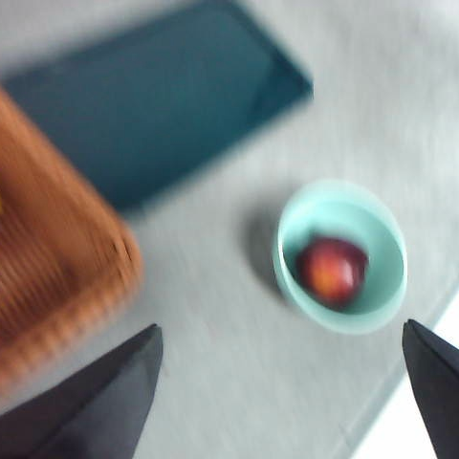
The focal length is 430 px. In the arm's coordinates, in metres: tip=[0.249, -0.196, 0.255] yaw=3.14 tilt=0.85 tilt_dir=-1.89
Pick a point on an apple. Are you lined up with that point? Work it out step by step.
Apple: at (331, 265)
Where the gripper would land, going straight down: (181, 397)
Gap right in the image ≈ 0.102 m
Gap up in the image ≈ 0.097 m
Image right, in the arm's axes = (cos(yaw), sin(yaw)) = (cos(3.14), sin(3.14)) = (-1.000, 0.002)
Image up, in the arm's axes = (-sin(yaw), cos(yaw)) = (-0.002, -1.000)
Move = gap right · image right + gap up · image up = 0.102 · (-1.000, 0.002) + 0.097 · (-0.002, -1.000) = (-0.102, -0.097) m
New position = tip + move = (0.249, -0.196) + (-0.102, -0.097) = (0.147, -0.293) m
Length of the move = √((-0.102)² + (-0.097)²) = 0.141 m
Lined up (within 0.02 m)? 0.141 ≥ 0.02, so no
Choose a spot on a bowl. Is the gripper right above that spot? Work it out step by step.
Bowl: at (327, 207)
Where the gripper would land, going straight down: (181, 397)
Gap right in the image ≈ 0.113 m
Gap up in the image ≈ 0.163 m
Image right, in the arm's axes = (cos(yaw), sin(yaw)) = (cos(3.14), sin(3.14)) = (-1.000, 0.002)
Image up, in the arm's axes = (-sin(yaw), cos(yaw)) = (-0.002, -1.000)
Move = gap right · image right + gap up · image up = 0.113 · (-1.000, 0.002) + 0.163 · (-0.002, -1.000) = (-0.113, -0.163) m
New position = tip + move = (0.249, -0.196) + (-0.113, -0.163) = (0.136, -0.359) m
Length of the move = √((-0.113)² + (-0.163)²) = 0.198 m
Lined up (within 0.02 m)? 0.198 ≥ 0.02, so no
